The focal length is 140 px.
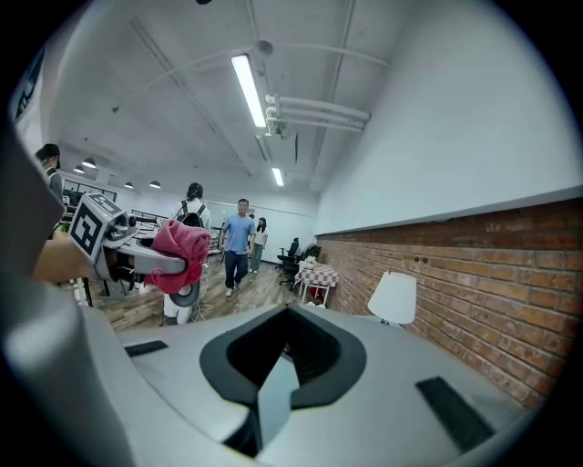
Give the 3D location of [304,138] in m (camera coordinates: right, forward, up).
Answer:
(0.282, 2.427, 1.877)

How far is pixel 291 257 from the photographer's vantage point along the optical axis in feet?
13.91

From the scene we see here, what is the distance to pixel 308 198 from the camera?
4874 mm

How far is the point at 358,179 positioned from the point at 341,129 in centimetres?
111.9

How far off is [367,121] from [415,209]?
1.40 metres

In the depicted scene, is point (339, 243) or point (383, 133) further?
point (339, 243)

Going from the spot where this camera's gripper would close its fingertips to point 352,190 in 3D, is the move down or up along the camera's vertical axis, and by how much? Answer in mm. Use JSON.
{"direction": "up", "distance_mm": 604}

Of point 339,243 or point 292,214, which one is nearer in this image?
point 339,243

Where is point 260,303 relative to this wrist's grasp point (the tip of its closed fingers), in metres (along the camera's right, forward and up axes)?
(-0.483, 1.982, -1.126)

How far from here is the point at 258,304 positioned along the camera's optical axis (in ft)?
6.71

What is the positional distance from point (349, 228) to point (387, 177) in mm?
802

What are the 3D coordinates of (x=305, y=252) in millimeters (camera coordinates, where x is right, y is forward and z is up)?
(423, 3825, -574)

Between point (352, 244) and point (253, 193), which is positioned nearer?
point (352, 244)

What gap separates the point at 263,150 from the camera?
2351 mm

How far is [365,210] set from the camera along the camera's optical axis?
4.067 ft

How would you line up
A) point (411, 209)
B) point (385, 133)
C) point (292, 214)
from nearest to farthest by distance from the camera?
point (411, 209)
point (385, 133)
point (292, 214)

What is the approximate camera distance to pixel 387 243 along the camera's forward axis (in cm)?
100.7

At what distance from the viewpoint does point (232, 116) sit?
2.07m

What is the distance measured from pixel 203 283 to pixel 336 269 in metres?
2.44

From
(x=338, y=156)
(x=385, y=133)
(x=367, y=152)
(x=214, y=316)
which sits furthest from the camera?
(x=338, y=156)

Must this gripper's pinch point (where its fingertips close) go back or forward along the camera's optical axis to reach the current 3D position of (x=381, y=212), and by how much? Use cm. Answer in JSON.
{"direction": "forward", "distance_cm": 85.5}

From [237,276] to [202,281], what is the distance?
780 millimetres

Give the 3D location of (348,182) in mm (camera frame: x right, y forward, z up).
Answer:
(842, 1848, 715)

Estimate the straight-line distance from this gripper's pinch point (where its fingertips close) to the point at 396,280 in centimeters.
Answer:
55.7

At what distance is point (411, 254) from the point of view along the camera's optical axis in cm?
72.2

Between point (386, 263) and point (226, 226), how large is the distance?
2.24m

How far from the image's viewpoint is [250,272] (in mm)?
3557
